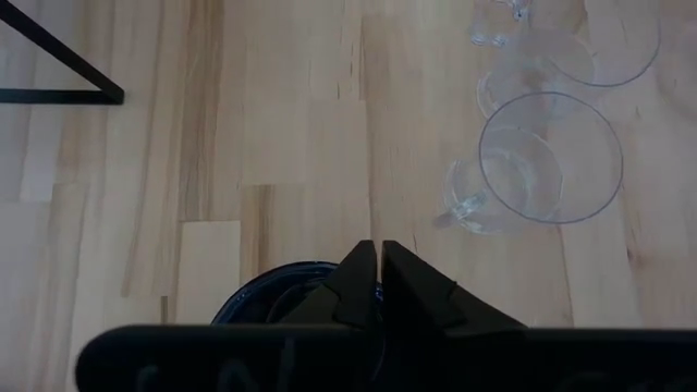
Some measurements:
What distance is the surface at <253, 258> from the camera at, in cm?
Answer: 24.6 cm
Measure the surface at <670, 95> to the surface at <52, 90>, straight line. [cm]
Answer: 47.8 cm
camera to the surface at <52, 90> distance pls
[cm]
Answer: 26.4 cm
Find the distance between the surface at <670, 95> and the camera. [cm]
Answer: 27.5 cm
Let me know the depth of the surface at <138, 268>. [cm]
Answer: 24.3 cm
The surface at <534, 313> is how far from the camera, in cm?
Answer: 24.4 cm
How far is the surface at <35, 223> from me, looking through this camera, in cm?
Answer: 24.7 cm
